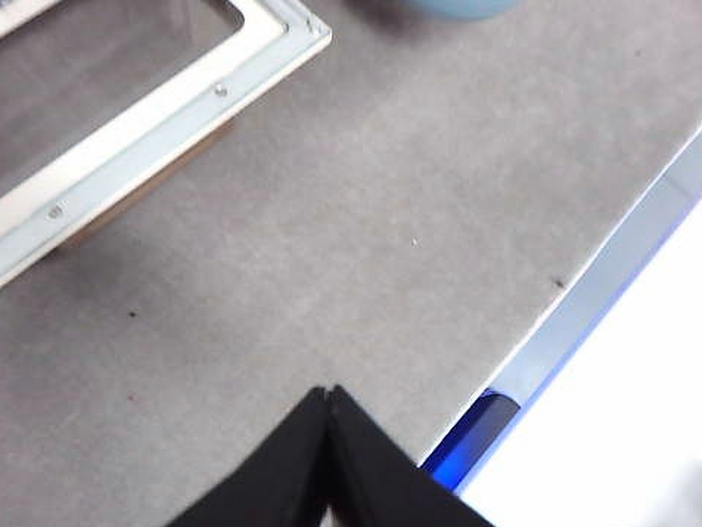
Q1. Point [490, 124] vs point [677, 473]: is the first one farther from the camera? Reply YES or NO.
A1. YES

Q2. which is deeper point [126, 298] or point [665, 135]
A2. That's point [665, 135].

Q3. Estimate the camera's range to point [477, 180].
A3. Around 18.4 inches.

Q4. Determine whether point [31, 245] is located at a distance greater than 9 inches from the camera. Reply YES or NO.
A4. YES

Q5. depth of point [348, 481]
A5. About 3.8 inches.

